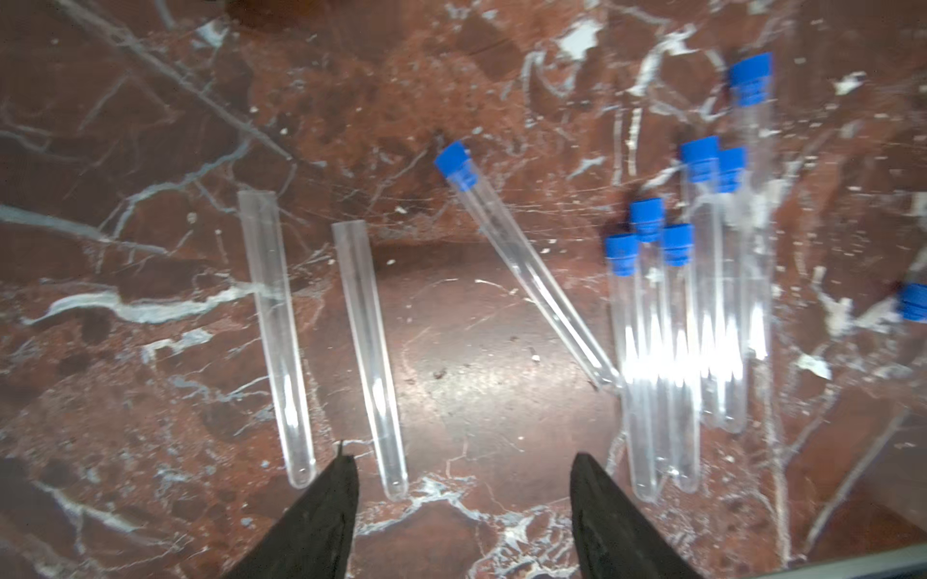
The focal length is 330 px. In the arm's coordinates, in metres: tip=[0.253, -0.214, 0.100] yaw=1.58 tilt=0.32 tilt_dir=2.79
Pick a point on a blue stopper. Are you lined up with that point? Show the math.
Blue stopper: at (648, 215)
Where the gripper would land: (443, 354)
Offset right in the picture ~ 0.107 m
Offset up in the picture ~ 0.071 m
Picture right, in the arm's axes = (cos(yaw), sin(yaw)) = (cos(1.58), sin(1.58)) = (-0.009, 1.000)
Picture up, in the arm's axes = (-sin(yaw), cos(yaw)) = (-1.000, -0.009)
Move = offset right * picture right + offset up * picture up = 0.107 * (-0.009, 1.000) + 0.071 * (-1.000, -0.009) = (-0.072, 0.106) m
New position = tip + move = (0.253, -0.214) + (-0.072, 0.106) = (0.181, -0.108) m
Distance to move = sqrt((-0.072)**2 + 0.106**2) = 0.128 m
Lined up (within 0.02 m)? 0.128 >= 0.02, so no
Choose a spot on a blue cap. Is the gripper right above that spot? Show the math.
Blue cap: at (619, 244)
Where the gripper would land: (443, 354)
Offset right in the picture ~ 0.093 m
Offset up in the picture ~ 0.057 m
Picture right, in the arm's axes = (cos(yaw), sin(yaw)) = (cos(1.58), sin(1.58)) = (-0.009, 1.000)
Picture up, in the arm's axes = (-sin(yaw), cos(yaw)) = (-1.000, -0.009)
Move = offset right * picture right + offset up * picture up = 0.093 * (-0.009, 1.000) + 0.057 * (-1.000, -0.009) = (-0.058, 0.092) m
New position = tip + move = (0.253, -0.214) + (-0.058, 0.092) = (0.195, -0.122) m
Distance to move = sqrt((-0.058)**2 + 0.092**2) = 0.109 m
Lined up (within 0.02 m)? 0.109 >= 0.02, so no
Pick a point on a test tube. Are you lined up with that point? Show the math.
Test tube: at (259, 210)
Where the gripper would land: (443, 354)
Offset right in the picture ~ -0.089 m
Offset up in the picture ~ 0.074 m
Picture right, in the arm's axes = (cos(yaw), sin(yaw)) = (cos(1.58), sin(1.58)) = (-0.009, 1.000)
Picture up, in the arm's axes = (-sin(yaw), cos(yaw)) = (-1.000, -0.009)
Move = offset right * picture right + offset up * picture up = -0.089 * (-0.009, 1.000) + 0.074 * (-1.000, -0.009) = (-0.073, -0.090) m
New position = tip + move = (0.253, -0.214) + (-0.073, -0.090) = (0.180, -0.304) m
Distance to move = sqrt((-0.073)**2 + (-0.090)**2) = 0.116 m
Lined up (within 0.02 m)? 0.116 >= 0.02, so no
